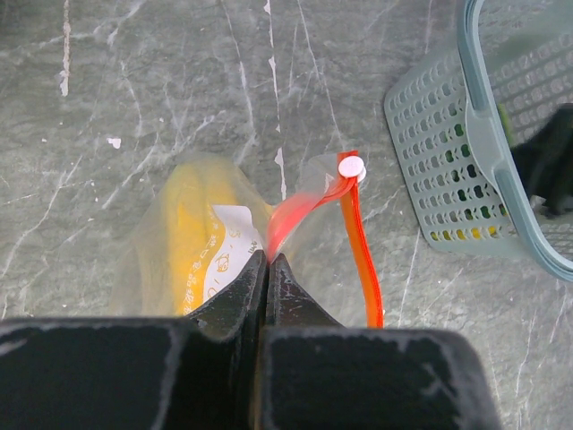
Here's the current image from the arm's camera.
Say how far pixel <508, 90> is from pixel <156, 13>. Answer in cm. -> The distance is about 44.4 centimetres.
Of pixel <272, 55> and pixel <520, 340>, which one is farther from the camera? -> That's pixel <520, 340>.
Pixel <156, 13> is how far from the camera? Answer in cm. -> 38.9 centimetres from the camera.
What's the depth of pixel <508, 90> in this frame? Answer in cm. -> I'd estimate 45.2 centimetres.
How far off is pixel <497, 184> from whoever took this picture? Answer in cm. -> The camera is 30.3 centimetres from pixel <497, 184>.
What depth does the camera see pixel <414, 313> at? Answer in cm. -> That's 45.2 centimetres.
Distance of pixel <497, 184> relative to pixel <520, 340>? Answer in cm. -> roughly 33.2 centimetres
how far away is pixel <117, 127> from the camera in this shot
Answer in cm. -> I'd estimate 36.1 centimetres.
